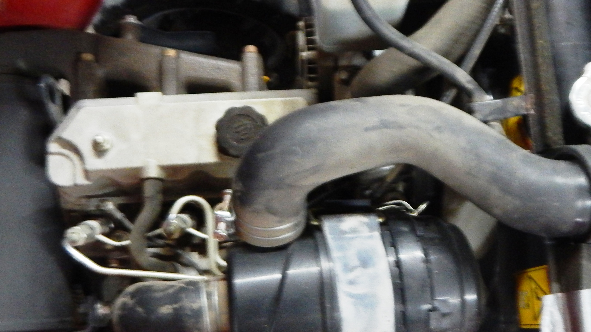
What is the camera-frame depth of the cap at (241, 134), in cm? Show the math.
Edge pixels: (254, 108), (219, 151)
Actual size across the line of sight: about 5.1 cm
Size in pixels = sqrt((254 - 219)^2 + (151 - 108)^2) = 55 px
Focal length: about 640 px
Depth = focal length * actual size / size in pixels = 640 * 5.1 / 55 = 59.3 cm
